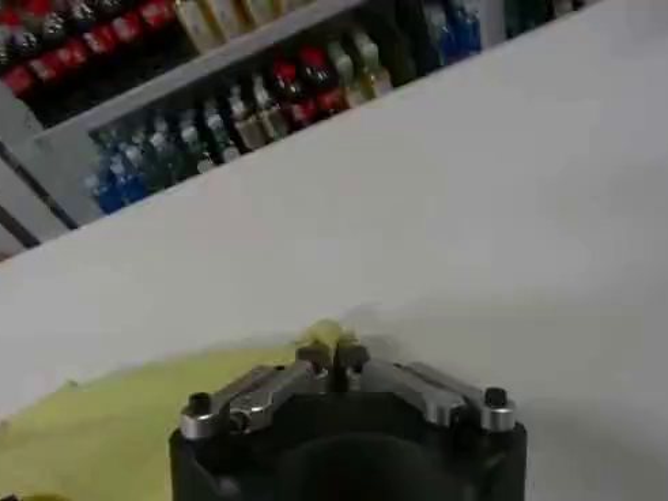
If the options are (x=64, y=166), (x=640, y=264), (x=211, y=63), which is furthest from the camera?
(x=64, y=166)

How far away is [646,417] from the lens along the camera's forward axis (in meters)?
0.18

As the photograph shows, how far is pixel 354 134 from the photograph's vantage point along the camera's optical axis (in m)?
0.41

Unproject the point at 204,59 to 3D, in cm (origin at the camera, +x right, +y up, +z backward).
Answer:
(-30.1, 44.4, -104.5)

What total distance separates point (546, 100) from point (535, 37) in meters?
0.12

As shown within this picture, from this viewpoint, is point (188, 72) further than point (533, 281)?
Yes

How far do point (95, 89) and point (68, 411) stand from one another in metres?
1.03

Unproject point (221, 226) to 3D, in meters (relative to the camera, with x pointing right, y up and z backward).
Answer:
(-0.096, 0.020, -0.381)

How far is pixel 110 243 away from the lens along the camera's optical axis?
16.92 inches

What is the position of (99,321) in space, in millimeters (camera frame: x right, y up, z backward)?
(-183, -56, -345)

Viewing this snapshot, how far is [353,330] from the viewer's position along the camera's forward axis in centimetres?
25.5

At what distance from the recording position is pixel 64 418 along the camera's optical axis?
0.28 m

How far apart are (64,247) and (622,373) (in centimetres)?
48.6

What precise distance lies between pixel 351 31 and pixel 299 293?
3.668 feet

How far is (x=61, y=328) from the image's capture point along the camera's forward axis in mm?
356

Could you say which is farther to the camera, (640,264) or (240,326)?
(240,326)

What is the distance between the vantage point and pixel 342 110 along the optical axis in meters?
1.18

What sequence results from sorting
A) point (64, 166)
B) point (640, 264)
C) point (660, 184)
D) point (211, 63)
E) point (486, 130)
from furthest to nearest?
point (64, 166)
point (211, 63)
point (486, 130)
point (660, 184)
point (640, 264)

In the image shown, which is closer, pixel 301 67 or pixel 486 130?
pixel 486 130

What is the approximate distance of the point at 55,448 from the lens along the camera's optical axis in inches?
10.44

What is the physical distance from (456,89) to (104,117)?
0.96 metres

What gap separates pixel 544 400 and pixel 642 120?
0.21 m

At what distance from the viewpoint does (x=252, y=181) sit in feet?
1.37
